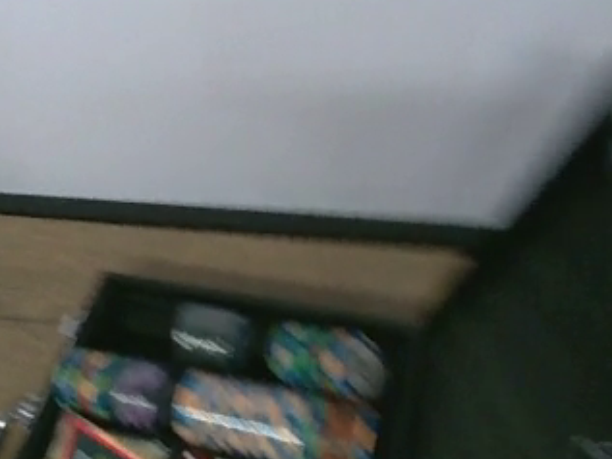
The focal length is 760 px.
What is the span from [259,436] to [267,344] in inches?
2.30

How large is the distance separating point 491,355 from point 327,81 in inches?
7.85

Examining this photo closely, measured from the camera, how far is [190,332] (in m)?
0.439

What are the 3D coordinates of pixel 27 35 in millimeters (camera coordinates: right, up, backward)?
(-179, 125, -464)

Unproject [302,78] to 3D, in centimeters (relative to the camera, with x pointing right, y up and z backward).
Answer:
(-0.3, 9.1, -45.6)

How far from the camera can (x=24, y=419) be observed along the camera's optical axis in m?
0.460

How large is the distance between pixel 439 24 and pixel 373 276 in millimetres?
170

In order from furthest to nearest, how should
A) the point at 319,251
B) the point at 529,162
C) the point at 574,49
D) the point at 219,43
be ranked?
the point at 319,251 → the point at 529,162 → the point at 219,43 → the point at 574,49

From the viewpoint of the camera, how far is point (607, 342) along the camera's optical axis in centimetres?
23.3

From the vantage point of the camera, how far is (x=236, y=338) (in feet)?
1.433

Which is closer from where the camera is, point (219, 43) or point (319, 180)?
point (219, 43)

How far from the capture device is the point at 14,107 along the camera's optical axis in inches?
20.55

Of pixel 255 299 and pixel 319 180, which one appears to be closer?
pixel 255 299

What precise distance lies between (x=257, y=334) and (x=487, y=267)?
0.141m

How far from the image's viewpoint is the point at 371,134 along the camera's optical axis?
1.587ft

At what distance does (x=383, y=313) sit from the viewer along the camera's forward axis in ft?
1.590

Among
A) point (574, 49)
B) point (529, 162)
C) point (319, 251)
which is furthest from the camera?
point (319, 251)

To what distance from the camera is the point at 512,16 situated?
0.400m

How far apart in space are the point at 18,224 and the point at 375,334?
0.300 metres

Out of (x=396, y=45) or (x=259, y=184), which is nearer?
(x=396, y=45)

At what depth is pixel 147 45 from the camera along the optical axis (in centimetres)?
45.5

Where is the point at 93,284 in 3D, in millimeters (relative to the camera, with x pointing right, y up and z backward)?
(-152, -39, -525)

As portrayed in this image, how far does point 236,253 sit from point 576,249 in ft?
0.953
